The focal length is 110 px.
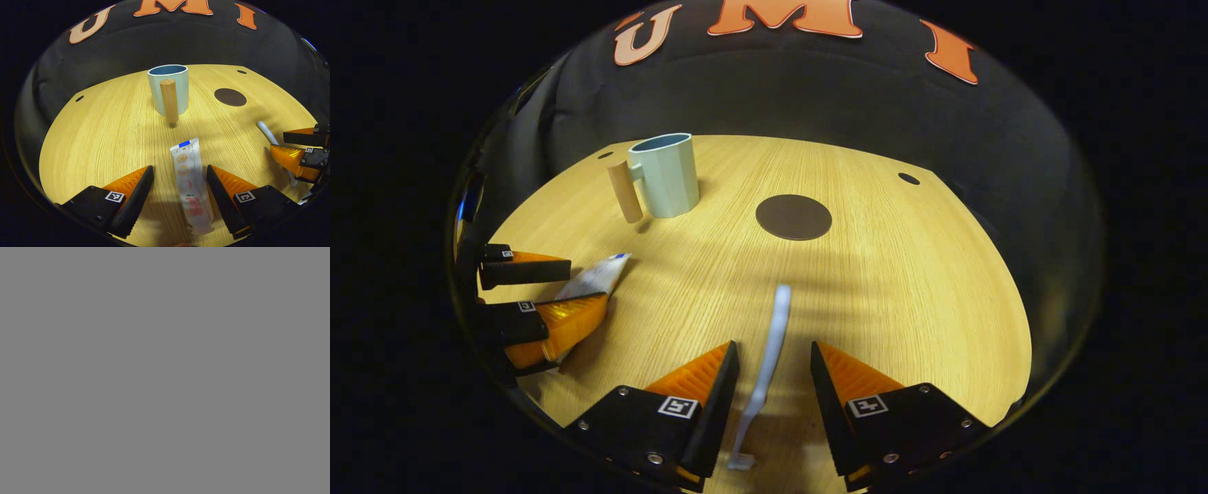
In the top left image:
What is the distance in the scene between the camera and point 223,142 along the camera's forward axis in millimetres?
175

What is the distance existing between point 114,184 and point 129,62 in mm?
639

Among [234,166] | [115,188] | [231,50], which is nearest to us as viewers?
[115,188]

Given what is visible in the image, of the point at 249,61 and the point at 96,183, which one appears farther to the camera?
the point at 249,61

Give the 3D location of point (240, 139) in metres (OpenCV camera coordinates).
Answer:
(0.141, 0.034, 0.171)

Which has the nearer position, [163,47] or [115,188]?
[115,188]

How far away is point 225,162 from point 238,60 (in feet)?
2.338

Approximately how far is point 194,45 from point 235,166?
640 millimetres

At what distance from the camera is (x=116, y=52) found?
1.467ft

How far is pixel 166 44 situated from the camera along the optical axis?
439mm

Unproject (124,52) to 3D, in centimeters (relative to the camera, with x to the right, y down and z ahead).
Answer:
(-24.4, -43.9, 45.4)

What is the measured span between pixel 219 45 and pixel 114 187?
752mm

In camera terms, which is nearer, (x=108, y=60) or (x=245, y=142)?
(x=245, y=142)

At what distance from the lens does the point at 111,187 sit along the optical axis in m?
0.087

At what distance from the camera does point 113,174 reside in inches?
6.53

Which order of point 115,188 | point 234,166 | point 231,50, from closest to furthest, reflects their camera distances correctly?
1. point 115,188
2. point 234,166
3. point 231,50

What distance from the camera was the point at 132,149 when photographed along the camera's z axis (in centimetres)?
19.8

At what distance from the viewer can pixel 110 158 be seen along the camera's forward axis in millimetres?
191

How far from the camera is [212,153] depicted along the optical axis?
0.165 m

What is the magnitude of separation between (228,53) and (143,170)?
2.455 ft

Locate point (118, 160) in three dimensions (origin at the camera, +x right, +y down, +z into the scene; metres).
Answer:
(-0.091, 0.079, 0.185)

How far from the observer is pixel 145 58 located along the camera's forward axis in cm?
50.3
